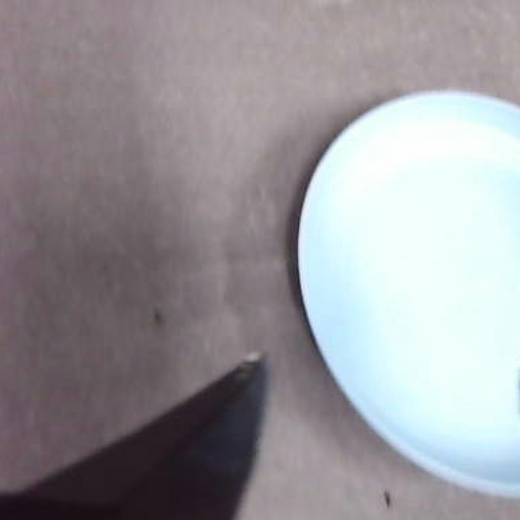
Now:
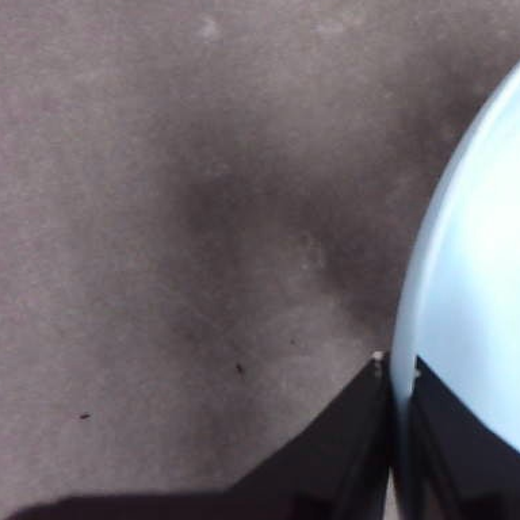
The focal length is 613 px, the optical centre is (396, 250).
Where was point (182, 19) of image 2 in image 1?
out of view
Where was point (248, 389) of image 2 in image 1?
[163, 339]
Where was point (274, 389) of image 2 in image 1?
[194, 344]
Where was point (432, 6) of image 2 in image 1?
[418, 6]
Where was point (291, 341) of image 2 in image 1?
[223, 296]
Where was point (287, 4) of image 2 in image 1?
out of view
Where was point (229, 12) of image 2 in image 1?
out of view
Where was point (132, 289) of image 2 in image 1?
[43, 200]
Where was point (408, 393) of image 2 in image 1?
on the gripper
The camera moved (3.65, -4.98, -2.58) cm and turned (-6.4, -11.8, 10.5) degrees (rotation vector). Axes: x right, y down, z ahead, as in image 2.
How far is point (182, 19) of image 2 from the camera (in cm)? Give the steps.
Same point in image 1: out of view, so can't triangulate
Estimated depth ≈ 36.7 cm
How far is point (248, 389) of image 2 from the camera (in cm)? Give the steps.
Same point in image 1: (163, 339)
Lens distortion: small
Without the rotation = (163, 339) rotated by (6.4, 11.8, -10.5) degrees = (313, 294)
Shift in y = 294 - 389 = -95 px
Pixels from centre = 294 - 250 = 44 px
Depth = (focal length · move down - pixels from centre · move ahead) / shift = (613 · (-4.98) - 44 · (-2.58)) / (-95) = (-3052.74 - (-113.52)) / (-95) = -2939.22 / (-95) = 30.9 cm
